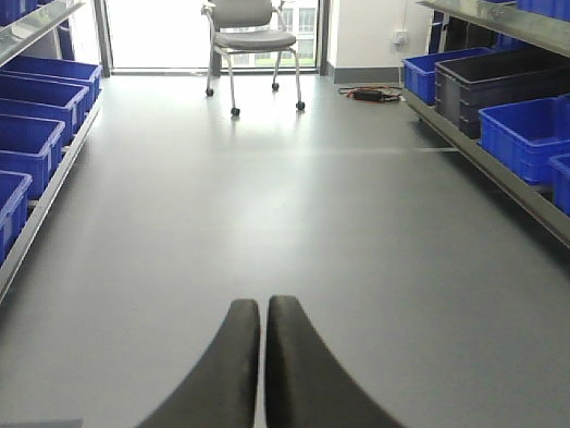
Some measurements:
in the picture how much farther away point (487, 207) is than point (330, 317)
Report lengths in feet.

1.9

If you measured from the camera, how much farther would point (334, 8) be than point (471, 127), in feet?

5.0

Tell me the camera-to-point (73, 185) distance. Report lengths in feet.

7.8

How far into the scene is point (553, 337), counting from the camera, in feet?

5.0

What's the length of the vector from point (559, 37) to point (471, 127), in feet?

2.2

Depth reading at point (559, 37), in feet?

5.6

